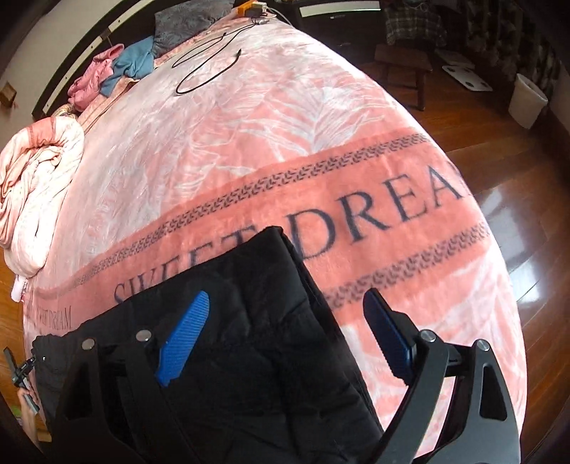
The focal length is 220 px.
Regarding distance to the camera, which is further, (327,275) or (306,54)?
(306,54)

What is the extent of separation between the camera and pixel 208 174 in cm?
20.5

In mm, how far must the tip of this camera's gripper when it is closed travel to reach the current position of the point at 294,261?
27

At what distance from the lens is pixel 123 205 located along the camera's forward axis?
0.24 meters

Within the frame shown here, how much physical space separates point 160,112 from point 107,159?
167mm

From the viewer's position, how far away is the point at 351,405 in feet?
0.31

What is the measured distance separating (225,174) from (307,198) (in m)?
0.09

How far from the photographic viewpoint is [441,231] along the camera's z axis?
135mm

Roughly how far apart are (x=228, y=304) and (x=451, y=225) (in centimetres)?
17.8

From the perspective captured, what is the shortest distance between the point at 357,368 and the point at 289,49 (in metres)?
0.49

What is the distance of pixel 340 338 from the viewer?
121 mm

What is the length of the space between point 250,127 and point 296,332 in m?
0.21

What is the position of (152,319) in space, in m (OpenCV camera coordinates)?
(-0.115, 0.073, 0.151)

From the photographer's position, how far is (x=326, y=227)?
157 mm

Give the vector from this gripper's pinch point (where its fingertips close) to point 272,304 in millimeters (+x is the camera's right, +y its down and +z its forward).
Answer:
(-10, 9, 6)

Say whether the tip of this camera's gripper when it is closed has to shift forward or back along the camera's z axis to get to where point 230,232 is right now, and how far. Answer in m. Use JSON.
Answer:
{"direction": "forward", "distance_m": 0.043}

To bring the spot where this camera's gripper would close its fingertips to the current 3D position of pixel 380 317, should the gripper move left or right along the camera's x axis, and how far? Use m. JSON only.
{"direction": "right", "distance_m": 0.042}

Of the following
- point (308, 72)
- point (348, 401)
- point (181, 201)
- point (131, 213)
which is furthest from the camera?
point (308, 72)

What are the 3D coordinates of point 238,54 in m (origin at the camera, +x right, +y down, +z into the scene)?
(-0.105, -0.386, 0.346)

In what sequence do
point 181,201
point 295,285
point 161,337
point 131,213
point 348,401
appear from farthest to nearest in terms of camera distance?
point 131,213, point 181,201, point 295,285, point 348,401, point 161,337

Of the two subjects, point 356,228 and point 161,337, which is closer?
point 161,337

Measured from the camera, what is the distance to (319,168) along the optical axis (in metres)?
0.18

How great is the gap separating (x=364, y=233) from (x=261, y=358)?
0.11 meters

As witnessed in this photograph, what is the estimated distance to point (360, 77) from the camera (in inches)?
9.24

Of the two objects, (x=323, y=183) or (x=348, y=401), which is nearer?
(x=348, y=401)

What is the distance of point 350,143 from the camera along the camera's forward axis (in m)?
0.18

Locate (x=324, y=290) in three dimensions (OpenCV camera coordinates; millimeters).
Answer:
(25, 37, 139)
